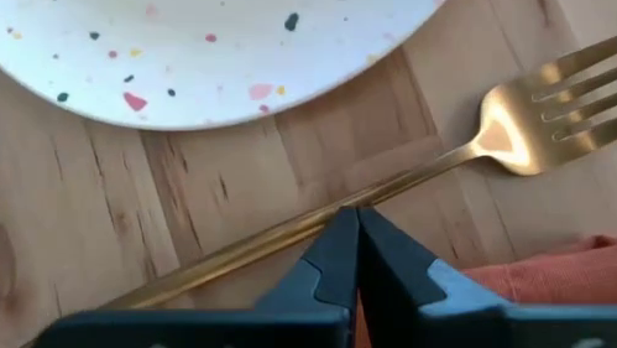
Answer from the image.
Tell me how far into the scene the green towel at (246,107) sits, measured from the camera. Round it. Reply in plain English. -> I can't tell, because I don't see any green towel.
How far is the gold fork at (512,135) from me, looking through this camera? Round it. Reply in plain English. -> About 11 centimetres.
please estimate depth for the surface at (553,83)
Round it. Reply in plain English. -> I'd say 11 centimetres.
For this image, determine the depth of the surface at (435,51). Round it. Reply in plain English. -> 12 centimetres or so.
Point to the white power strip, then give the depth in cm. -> I don't see the white power strip anywhere in the frame.
Do you see a plate anywhere? Answer yes or no. -> Yes.
